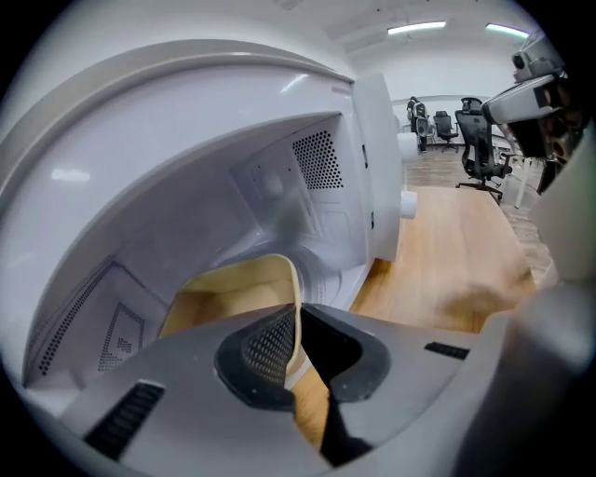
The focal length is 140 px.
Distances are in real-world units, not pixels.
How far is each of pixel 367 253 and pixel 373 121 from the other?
0.515 ft

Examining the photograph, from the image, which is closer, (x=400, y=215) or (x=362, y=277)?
(x=400, y=215)

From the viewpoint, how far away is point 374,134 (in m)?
0.11

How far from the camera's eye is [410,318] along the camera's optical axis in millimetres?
142

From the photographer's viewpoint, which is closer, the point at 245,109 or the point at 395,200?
the point at 245,109

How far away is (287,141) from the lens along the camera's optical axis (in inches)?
5.76

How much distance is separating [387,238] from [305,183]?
0.14 metres

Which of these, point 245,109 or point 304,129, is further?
point 304,129

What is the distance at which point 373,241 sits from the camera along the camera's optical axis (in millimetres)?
190

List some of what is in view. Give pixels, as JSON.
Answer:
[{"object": "cream container", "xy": [237, 284]}]

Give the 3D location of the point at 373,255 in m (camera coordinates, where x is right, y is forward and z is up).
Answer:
(0.119, 0.204, -0.032)

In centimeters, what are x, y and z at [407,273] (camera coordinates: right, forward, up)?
(17.7, 19.0, -6.1)

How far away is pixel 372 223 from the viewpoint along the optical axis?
174 mm

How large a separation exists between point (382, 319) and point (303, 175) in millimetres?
218

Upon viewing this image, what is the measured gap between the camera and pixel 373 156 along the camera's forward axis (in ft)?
0.42

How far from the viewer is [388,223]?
170mm

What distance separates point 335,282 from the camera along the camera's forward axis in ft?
0.60

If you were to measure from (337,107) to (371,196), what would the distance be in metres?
0.10
